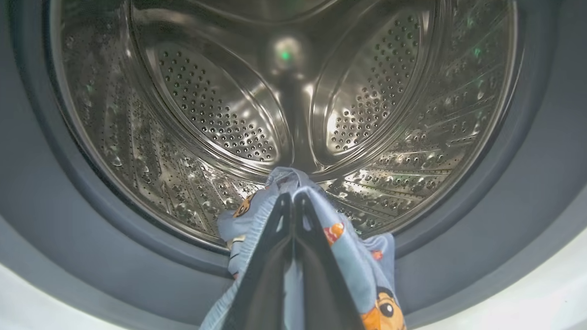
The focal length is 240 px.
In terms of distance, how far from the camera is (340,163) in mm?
534

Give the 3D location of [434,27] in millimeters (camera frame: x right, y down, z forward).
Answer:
(230, -226, 377)

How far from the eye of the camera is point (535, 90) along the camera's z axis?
0.480ft

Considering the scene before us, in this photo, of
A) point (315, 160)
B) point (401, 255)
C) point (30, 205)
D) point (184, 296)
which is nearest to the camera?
point (30, 205)

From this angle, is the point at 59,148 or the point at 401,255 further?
the point at 401,255

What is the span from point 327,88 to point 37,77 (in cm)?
37.2

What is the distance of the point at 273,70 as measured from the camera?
0.410m

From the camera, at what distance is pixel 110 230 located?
17.6 centimetres

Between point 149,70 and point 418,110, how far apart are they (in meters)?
0.489

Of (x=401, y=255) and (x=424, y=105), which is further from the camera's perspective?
(x=424, y=105)

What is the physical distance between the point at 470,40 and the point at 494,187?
260 millimetres

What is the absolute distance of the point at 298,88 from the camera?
425mm

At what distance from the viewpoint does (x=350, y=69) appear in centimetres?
42.1

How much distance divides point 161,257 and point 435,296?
0.218 m

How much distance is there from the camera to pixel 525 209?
149mm

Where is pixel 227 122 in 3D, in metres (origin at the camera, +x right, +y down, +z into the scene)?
(-0.132, -0.085, 0.479)

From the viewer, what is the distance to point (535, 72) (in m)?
0.144
